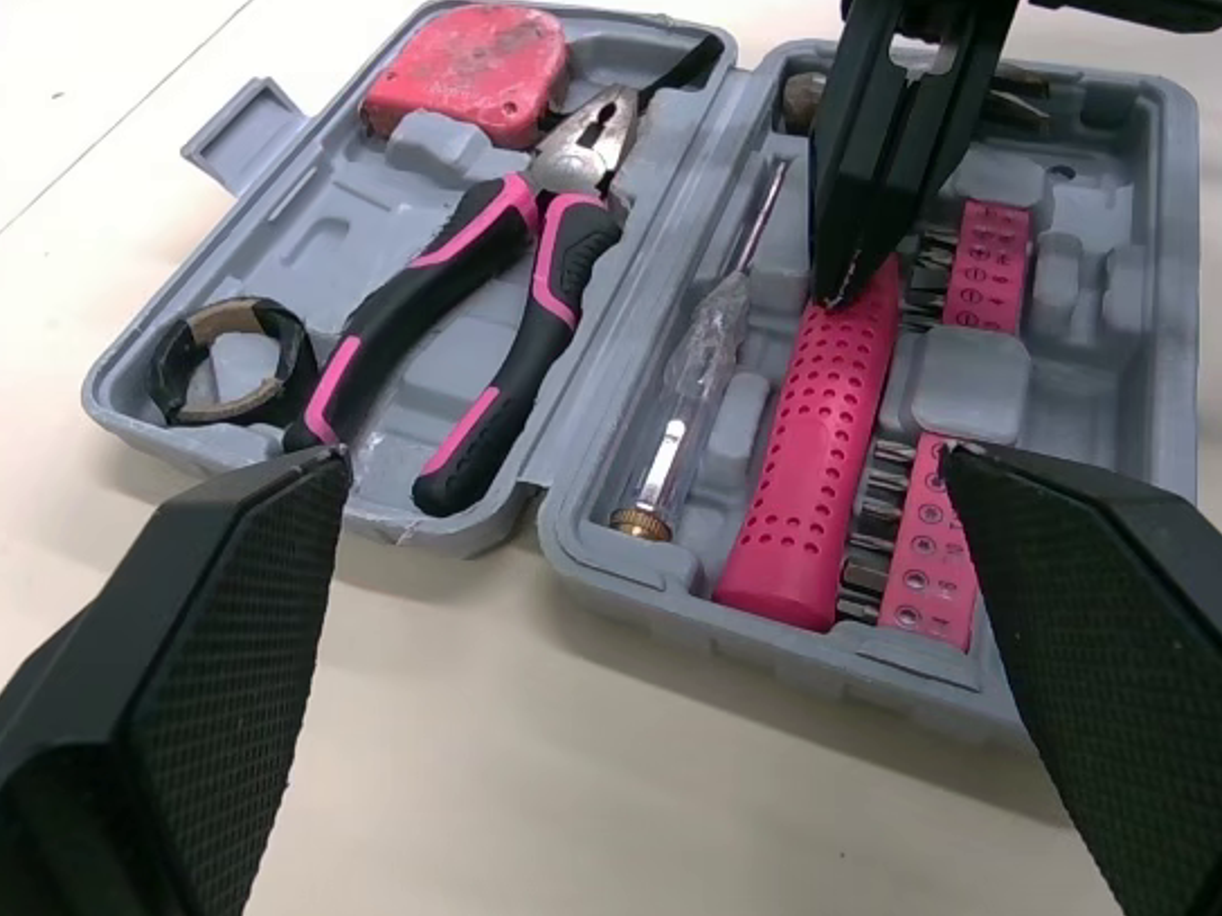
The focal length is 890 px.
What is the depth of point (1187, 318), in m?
0.19
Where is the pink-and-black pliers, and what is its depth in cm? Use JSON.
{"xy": [565, 266], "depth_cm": 22.5}
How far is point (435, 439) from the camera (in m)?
0.21
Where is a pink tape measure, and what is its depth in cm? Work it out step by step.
Pixel: (469, 70)
Opposite edges: (388, 64), (562, 82)
Size in the image = √((562 - 388)² + (82 - 64)²) = 175 px
Real size ≈ 5.7 cm
Distance from the camera = focal length · real size / size in the image = 890 · 5.7 / 175 = 29.0 cm
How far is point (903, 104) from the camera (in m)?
0.18
